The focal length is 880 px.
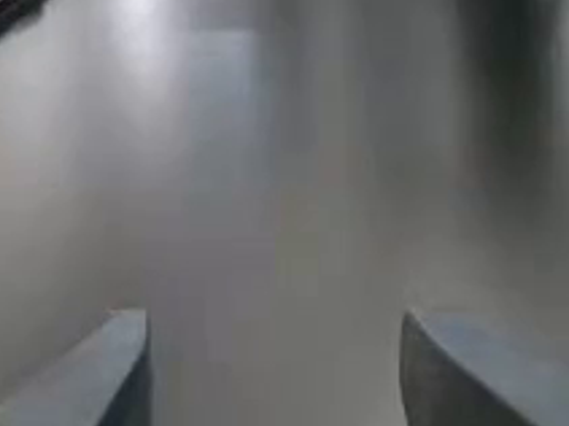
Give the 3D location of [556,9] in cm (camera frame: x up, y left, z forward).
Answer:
(11.7, -15.4, 51.7)

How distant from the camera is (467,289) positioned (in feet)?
1.040

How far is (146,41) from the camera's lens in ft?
1.870

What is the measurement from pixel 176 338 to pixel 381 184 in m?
0.121

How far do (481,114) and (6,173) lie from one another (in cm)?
23.8

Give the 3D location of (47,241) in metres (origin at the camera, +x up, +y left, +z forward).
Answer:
(-0.012, 0.106, 0.379)

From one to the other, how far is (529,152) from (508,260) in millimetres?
80

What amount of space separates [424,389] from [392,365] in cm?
19.6

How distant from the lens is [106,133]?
46.4cm

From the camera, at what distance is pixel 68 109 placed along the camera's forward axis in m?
0.495

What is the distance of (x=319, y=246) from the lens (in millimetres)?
351

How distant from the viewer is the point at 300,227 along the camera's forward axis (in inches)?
14.32

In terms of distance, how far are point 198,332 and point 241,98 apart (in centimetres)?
19.4

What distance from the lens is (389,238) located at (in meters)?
0.349

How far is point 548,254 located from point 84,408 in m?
0.278

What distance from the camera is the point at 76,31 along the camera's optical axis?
60.5 centimetres

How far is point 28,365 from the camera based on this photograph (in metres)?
0.310

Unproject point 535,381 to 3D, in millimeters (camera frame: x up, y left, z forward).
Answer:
(-16, -23, 83)
